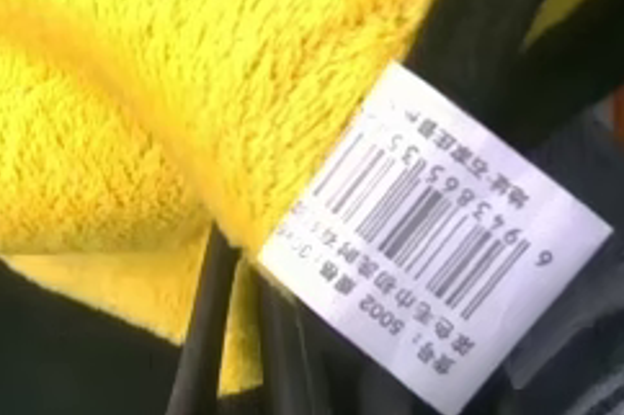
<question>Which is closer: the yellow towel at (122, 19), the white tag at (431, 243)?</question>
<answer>The white tag.</answer>
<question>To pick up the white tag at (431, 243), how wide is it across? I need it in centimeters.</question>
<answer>2.4 centimeters.</answer>
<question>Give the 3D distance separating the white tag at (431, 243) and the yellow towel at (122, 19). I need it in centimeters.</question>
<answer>5.1 centimeters.</answer>
